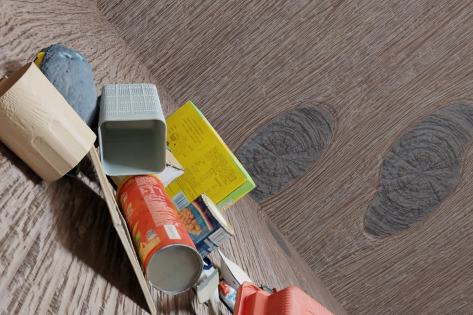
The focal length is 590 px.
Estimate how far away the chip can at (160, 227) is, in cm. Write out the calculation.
Edge pixels: (127, 177), (185, 291)
True size across the view ≈ 16.7 cm
Size in pixels = √((185 − 127)² + (291 − 177)²) = 128 px
Distance = focal length × true size / size in pixels = 590 × 16.7 / 128 = 77.0 cm
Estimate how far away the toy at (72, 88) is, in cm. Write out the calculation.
Edge pixels: (38, 52), (96, 121)
True size across the view ≈ 13.0 cm
Size in pixels = √((96 − 38)² + (121 − 52)²) = 90 px
Distance = focal length × true size / size in pixels = 590 × 13.0 / 90 = 85.2 cm
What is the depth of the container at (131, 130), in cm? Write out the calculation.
Edge pixels: (130, 83), (130, 176)
True size across the view ≈ 12.9 cm
Size in pixels = 176 − 83 = 93 px
Distance = focal length × true size / size in pixels = 590 × 12.9 / 93 = 81.8 cm
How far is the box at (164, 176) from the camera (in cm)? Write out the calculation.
Edge pixels: (116, 186), (175, 157)
True size across the view ≈ 10.7 cm
Size in pixels = √((175 − 116)² + (186 − 157)²) = 66 px
Distance = focal length × true size / size in pixels = 590 × 10.7 / 66 = 95.7 cm
